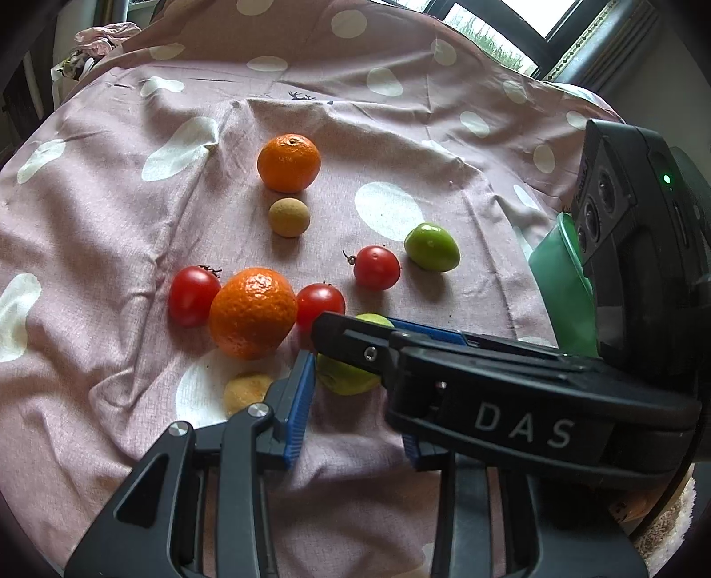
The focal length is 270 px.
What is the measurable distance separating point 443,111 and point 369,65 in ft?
0.508

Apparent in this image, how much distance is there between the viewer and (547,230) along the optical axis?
15.00 inches

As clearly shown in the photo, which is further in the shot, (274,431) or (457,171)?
(457,171)

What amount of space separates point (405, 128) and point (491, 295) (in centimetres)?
26.5

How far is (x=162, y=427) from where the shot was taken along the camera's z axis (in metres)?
0.078

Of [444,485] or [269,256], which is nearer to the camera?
[444,485]

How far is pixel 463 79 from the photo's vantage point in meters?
0.411

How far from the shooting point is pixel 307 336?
14.4cm

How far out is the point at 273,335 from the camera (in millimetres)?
109

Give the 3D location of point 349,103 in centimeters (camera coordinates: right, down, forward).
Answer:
(-0.8, -21.9, 26.4)

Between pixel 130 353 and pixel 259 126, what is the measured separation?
213 mm

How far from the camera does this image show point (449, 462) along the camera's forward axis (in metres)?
0.060

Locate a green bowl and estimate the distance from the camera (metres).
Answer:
(565, 284), 0.183 metres

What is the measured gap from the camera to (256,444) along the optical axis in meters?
0.066

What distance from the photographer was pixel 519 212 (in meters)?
0.304

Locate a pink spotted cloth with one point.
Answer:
(111,231)

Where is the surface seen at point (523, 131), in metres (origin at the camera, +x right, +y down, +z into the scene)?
(0.380, -0.363, 0.456)

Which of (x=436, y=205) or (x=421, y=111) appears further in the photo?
(x=421, y=111)

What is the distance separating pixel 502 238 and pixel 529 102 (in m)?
0.522
